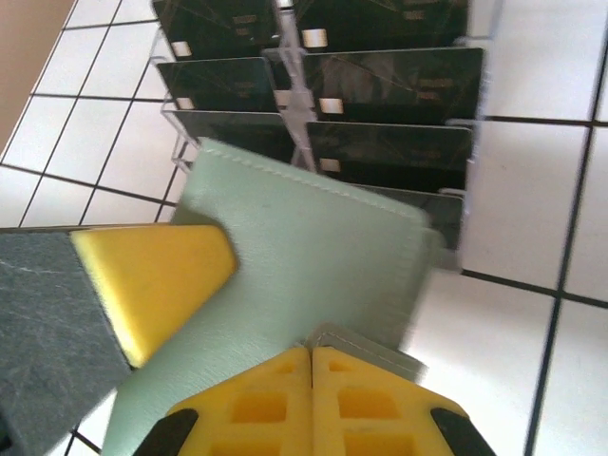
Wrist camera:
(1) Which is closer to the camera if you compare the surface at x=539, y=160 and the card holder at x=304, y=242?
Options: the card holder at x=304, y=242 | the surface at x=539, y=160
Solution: the card holder at x=304, y=242
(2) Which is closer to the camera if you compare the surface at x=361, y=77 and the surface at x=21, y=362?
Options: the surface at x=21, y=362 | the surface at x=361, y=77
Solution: the surface at x=21, y=362
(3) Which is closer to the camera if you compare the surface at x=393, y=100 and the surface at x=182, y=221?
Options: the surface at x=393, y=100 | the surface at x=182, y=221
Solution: the surface at x=182, y=221
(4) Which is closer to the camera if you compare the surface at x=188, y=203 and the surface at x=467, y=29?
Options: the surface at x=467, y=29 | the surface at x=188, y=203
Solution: the surface at x=188, y=203
